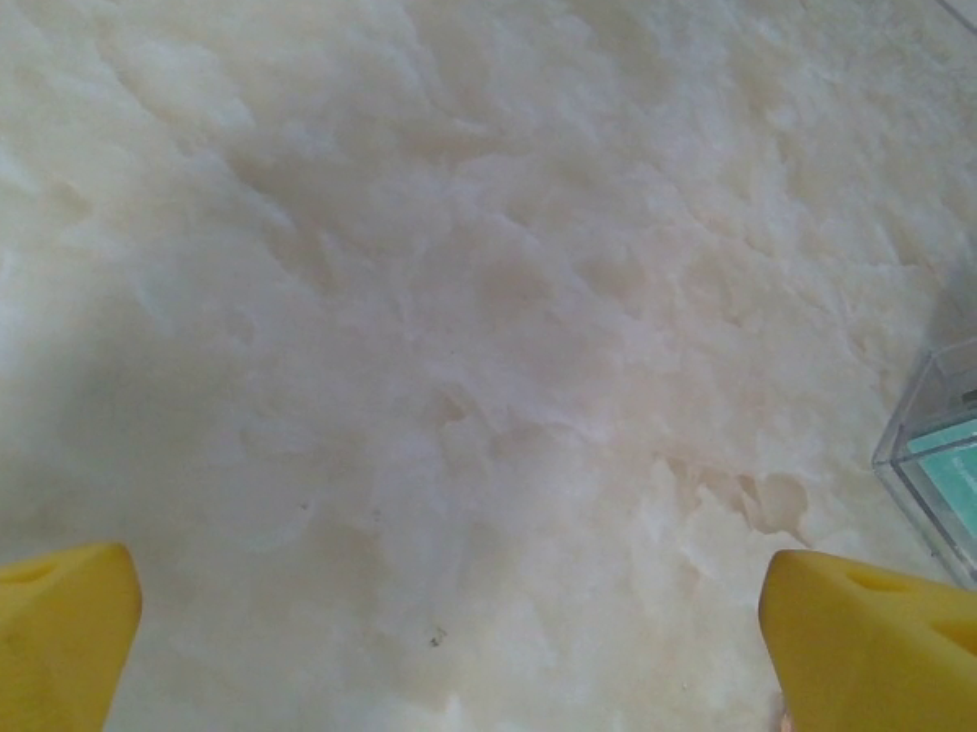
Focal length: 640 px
Question: hmm, the teal credit card seen at 950,470... left of my hand or right?
Answer: Right.

Question: Still short of the teal credit card seen at 950,470 after the jaws advance 0.1 metres straight ahead? True or false?
Answer: True.

